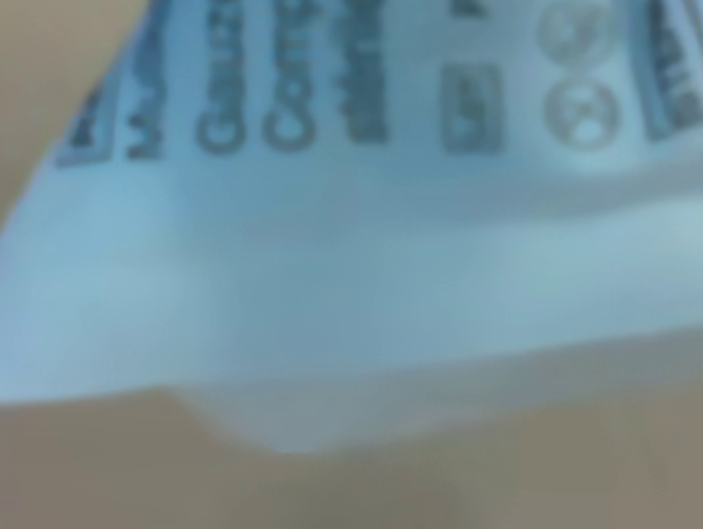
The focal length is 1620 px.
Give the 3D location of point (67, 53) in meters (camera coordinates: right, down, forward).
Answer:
(-0.034, -0.025, 0.193)

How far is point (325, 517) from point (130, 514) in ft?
0.066

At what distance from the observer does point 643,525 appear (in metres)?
0.173

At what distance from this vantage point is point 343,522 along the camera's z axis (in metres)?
0.170

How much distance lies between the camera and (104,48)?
0.194 meters

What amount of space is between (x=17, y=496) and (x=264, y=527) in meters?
0.025

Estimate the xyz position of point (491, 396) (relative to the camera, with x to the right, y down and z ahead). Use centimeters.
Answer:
(1.5, 1.4, 17.6)

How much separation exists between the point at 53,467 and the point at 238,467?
19 mm

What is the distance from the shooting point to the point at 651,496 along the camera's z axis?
17.4cm

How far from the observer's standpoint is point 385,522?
17.0 centimetres

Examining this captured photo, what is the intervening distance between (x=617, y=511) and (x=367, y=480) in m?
0.027

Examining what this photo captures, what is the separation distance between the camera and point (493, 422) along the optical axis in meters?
0.176

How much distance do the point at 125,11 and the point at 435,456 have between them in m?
0.067

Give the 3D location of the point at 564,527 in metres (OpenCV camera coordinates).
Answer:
(0.022, 0.028, 0.172)

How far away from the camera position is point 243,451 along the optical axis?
0.172m

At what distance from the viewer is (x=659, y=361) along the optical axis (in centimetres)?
18.1

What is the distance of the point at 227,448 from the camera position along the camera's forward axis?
6.79 inches
